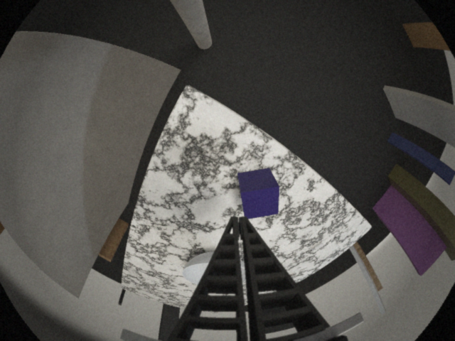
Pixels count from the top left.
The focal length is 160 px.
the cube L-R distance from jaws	1.5 inches right
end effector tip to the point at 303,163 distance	8.3 inches
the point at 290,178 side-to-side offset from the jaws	4.4 inches right
